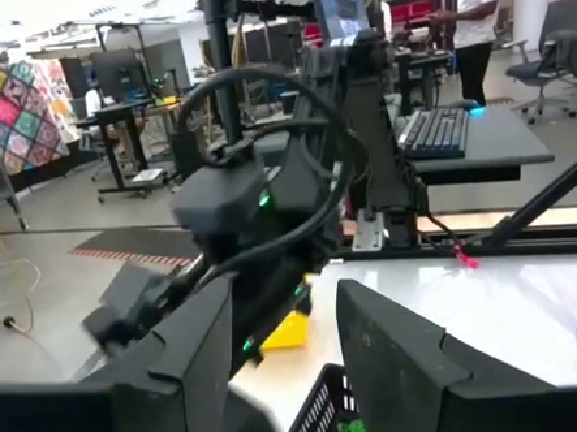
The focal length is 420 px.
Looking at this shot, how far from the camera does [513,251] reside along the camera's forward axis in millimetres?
693

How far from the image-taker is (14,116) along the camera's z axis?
5028 mm

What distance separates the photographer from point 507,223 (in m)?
0.688

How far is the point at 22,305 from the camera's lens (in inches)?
98.69

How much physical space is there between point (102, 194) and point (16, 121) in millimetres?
1789

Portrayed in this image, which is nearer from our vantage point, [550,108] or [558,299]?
[558,299]

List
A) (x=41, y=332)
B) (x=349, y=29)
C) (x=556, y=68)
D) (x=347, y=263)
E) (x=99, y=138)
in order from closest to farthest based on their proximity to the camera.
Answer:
(x=347, y=263) < (x=349, y=29) < (x=41, y=332) < (x=556, y=68) < (x=99, y=138)

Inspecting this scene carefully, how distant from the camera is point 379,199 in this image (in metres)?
0.696

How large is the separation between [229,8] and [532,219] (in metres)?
0.832

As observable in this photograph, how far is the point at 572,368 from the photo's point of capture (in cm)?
46.9

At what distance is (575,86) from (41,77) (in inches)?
242.56

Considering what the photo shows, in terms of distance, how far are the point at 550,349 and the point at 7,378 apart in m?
2.234

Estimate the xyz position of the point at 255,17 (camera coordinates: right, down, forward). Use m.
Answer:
(-0.089, -0.530, 1.126)

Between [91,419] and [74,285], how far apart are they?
2991 millimetres

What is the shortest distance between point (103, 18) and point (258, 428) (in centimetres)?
570.8

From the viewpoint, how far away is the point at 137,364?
2.39 inches

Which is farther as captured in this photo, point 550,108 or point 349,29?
point 550,108

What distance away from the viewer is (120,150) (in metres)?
4.606

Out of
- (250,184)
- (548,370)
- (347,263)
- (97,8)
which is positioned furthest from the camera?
(97,8)

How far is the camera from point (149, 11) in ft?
15.779

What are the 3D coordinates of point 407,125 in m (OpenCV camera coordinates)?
(0.329, -0.255, 1.228)

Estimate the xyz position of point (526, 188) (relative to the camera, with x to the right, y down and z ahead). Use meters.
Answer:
(1.461, -0.172, 2.748)

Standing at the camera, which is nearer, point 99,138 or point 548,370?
point 548,370
